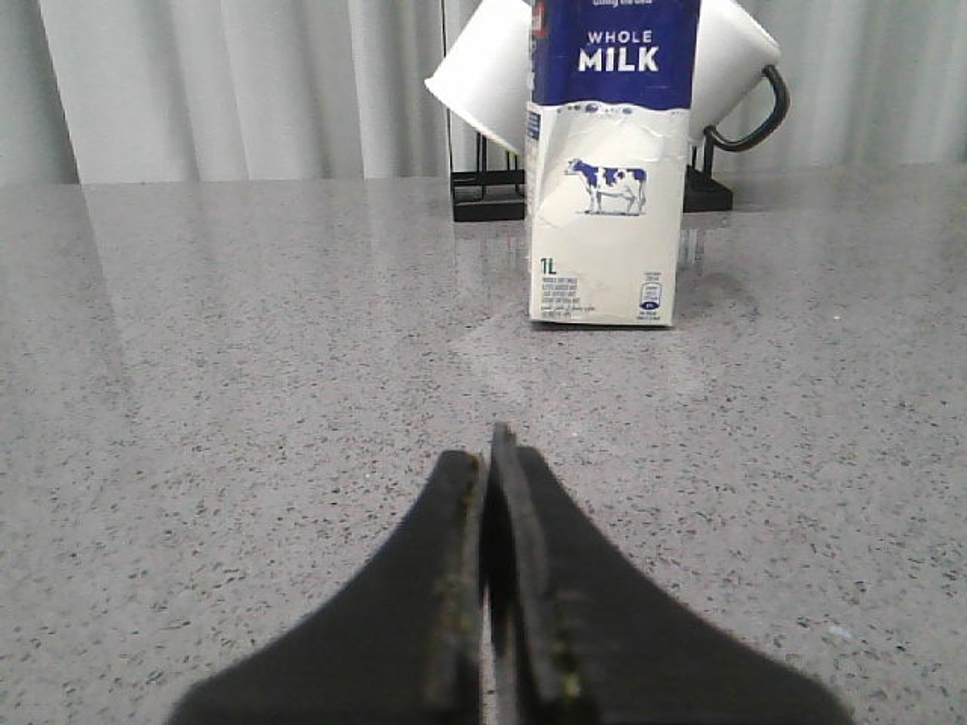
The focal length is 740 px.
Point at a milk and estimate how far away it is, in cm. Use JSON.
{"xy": [612, 61], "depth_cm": 33.2}
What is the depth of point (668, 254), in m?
0.362
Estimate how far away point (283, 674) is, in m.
0.061
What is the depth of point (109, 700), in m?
0.186
